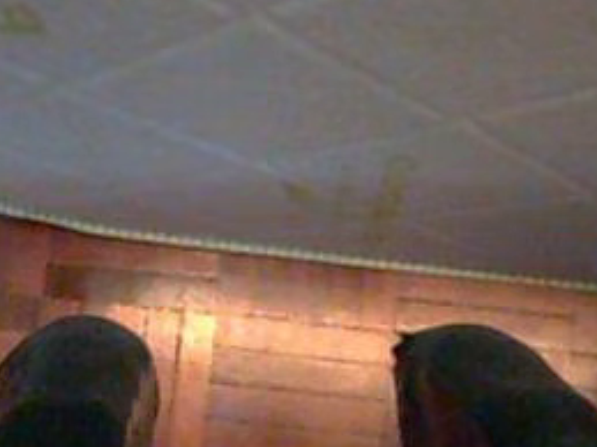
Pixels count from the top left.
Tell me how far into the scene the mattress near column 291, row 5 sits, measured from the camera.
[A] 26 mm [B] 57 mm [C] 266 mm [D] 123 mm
C
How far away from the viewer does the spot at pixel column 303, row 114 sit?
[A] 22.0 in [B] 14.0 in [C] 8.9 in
B
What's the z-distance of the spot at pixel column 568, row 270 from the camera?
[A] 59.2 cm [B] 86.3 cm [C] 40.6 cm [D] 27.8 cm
A
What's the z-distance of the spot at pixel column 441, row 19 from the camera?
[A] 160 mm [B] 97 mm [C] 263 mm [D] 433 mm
C
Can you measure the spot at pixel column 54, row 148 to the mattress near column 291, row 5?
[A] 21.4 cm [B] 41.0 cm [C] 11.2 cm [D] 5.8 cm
A
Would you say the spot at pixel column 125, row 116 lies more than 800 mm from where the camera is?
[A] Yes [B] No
B
